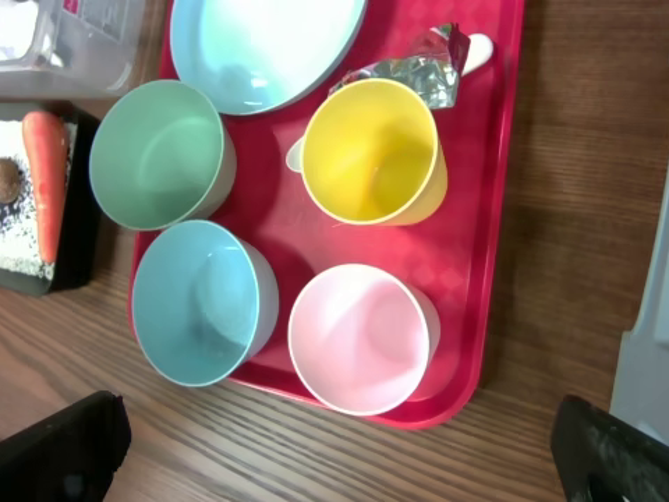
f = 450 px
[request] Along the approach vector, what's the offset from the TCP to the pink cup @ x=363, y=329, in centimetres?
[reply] Approximately 18.1 cm
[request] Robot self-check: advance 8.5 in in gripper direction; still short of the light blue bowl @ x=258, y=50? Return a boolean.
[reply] True
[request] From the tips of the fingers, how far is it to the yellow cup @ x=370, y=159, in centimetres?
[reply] Approximately 22.2 cm
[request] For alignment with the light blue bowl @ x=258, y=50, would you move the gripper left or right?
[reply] Left
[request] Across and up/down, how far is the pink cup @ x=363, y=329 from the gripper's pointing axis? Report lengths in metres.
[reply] Right by 0.017 m, down by 0.103 m
